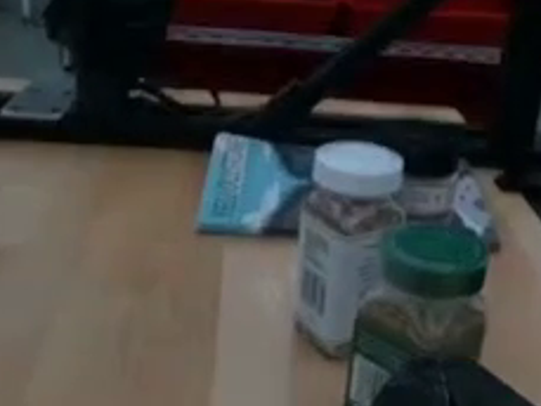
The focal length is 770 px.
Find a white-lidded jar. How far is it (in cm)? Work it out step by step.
Location: (350, 215)
Endpoints: (322, 350), (368, 145)
Span in the image = √((368 − 322)² + (350 − 145)²) = 210 px
Actual span ≈ 11.1 cm
Depth = focal length × actual span ÷ span in the image = 770 × 11.1 ÷ 210 = 40.7 cm
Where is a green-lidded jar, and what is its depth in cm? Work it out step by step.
Location: (424, 322)
Endpoints: (354, 324), (481, 340)
Span in the image = √((481 − 354)² + (340 − 324)²) = 128 px
Actual span ≈ 5.2 cm
Depth = focal length × actual span ÷ span in the image = 770 × 5.2 ÷ 128 = 31.3 cm
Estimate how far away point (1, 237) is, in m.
0.492
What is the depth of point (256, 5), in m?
1.949
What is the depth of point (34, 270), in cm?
45.7
